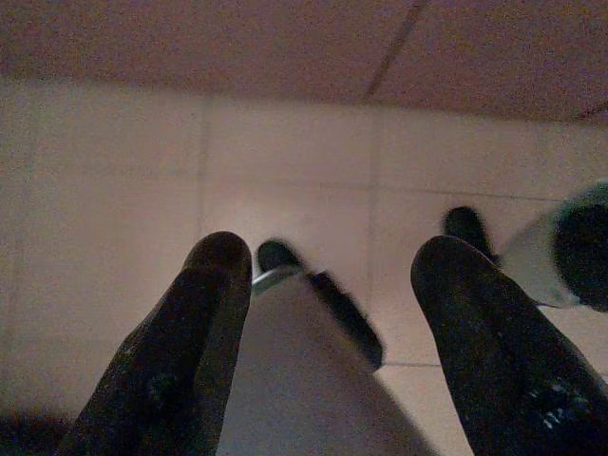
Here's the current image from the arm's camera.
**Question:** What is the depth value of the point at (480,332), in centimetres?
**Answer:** Somewhere near 7.0 cm.

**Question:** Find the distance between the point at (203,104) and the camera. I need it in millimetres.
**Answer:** 624 mm from the camera.

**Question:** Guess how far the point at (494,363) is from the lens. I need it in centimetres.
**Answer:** I'd estimate 6.6 cm.

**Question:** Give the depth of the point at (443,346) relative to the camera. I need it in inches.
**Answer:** The depth is 3.4 in.

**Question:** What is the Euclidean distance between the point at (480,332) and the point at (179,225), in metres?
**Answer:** That's roughly 0.594 m.

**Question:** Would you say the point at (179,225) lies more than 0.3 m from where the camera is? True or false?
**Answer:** true

